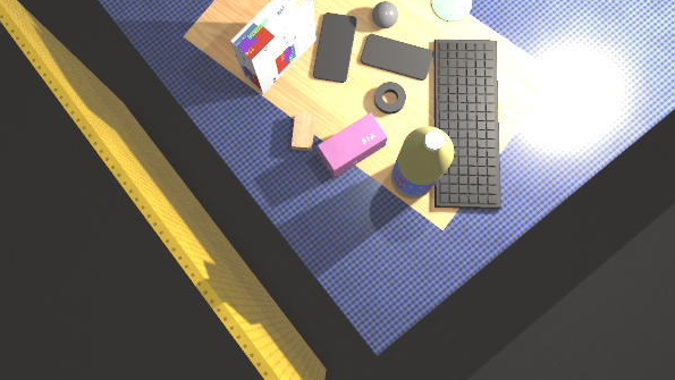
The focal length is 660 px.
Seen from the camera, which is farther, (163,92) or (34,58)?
(163,92)

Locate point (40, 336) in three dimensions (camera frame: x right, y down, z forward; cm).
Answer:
(-97.4, 48.0, 213.7)

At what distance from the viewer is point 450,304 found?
2160mm

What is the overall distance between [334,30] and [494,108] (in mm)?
374

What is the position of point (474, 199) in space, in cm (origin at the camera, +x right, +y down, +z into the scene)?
(27.3, 1.8, 133.0)

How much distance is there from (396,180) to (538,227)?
3.548 feet

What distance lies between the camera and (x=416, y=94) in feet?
4.54

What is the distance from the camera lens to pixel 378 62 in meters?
1.39

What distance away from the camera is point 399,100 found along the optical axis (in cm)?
136.3

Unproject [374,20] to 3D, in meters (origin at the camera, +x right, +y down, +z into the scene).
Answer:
(0.079, -0.355, 1.376)

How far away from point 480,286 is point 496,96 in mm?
956

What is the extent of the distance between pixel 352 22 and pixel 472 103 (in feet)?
1.01

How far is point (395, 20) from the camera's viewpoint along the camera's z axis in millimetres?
1375

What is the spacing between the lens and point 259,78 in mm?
1294

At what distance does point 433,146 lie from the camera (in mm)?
1046

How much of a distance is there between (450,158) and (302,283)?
115.6cm

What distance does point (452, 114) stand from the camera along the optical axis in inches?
53.56

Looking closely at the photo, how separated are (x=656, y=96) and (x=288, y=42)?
76.7 cm

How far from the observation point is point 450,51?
138.4 centimetres
